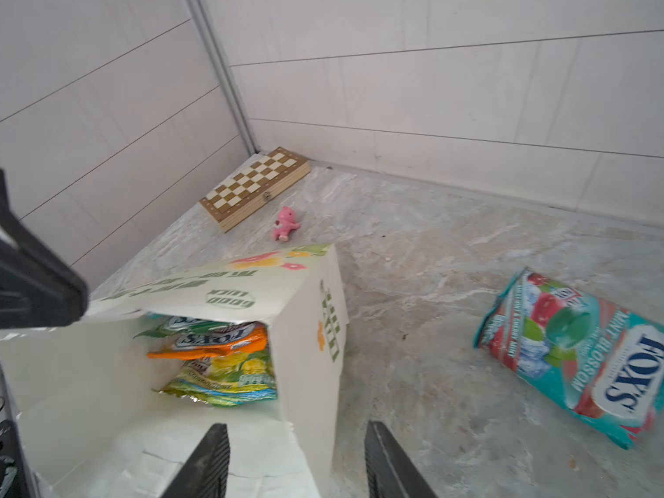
camera distance: the surface at <563, 80> less than the surface at <199, 138>? (Y/N)
=> Y
What is the depth value of the surface at <622, 117> (meters)?
=> About 0.410 m.
What's the distance to the surface at <109, 263> from the camera position (meters)?
=> The camera is 0.648 m from the surface at <109, 263>.
Depth of the surface at <539, 404> from the viewer (meters)?
=> That's 0.314 m.
How far is the surface at <398, 270> from me, looking through this camera (meters)?
=> Roughly 0.459 m from the viewpoint.
